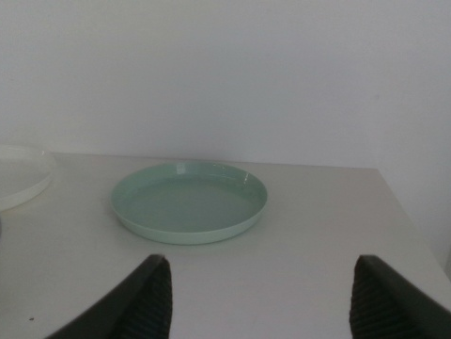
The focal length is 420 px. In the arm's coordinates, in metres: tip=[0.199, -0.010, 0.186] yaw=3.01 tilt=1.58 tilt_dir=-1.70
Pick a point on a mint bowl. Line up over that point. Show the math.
Mint bowl: pixel (188, 200)
Spot straight below the gripper: below the image
Gap right in the image ≈ -0.074 m
Gap up in the image ≈ 0.392 m
Image right, in the arm's axes = (cos(yaw), sin(yaw)) = (cos(3.01), sin(3.01)) = (-0.991, 0.131)
Image up, in the arm's axes = (-sin(yaw), cos(yaw)) = (-0.131, -0.991)
Move = gap right · image right + gap up · image up = -0.074 · (-0.991, 0.131) + 0.392 · (-0.131, -0.991) = (0.022, -0.398) m
New position = tip + move = (0.199, -0.010) + (0.022, -0.398) = (0.221, -0.408) m
Distance to move = √(0.022² + (-0.398)²) = 0.399 m
Lined up before the move (within 0.02 m)? 0.399 ≥ 0.02, so no
